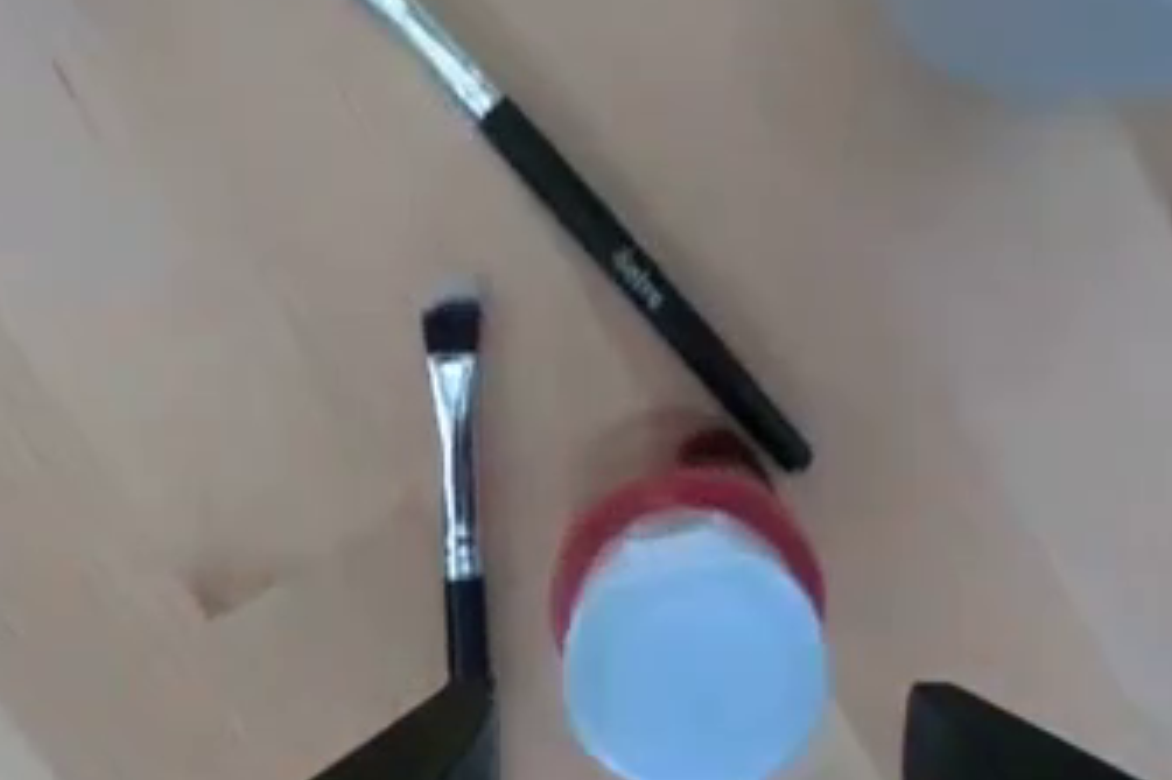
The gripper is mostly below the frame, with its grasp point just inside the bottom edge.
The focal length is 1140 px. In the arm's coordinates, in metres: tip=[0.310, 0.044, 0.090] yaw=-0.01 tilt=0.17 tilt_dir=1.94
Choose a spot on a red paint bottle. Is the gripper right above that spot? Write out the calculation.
Red paint bottle: pixel (690, 641)
Going straight down, the gripper lands at: (715, 712)
Error right in the image ≈ -0.002 m
Error up in the image ≈ 0.007 m
Image right, in the arm's axes = (cos(yaw), sin(yaw)) = (cos(-0.01), sin(-0.01)) = (1.000, -0.010)
Image up, in the arm's axes = (-sin(yaw), cos(yaw)) = (0.010, 1.000)
Move = error right × image right + error up × image up = -0.002 × (1.000, -0.010) + 0.007 × (0.010, 1.000) = (-0.002, 0.007) m
Goal = tip + move = (0.310, 0.044) + (-0.002, 0.007) = (0.308, 0.051) m
Distance to move = √((-0.002)² + 0.007²) = 0.007 m
Lined up (within 0.02 m)? 0.007 < 0.02, so yes
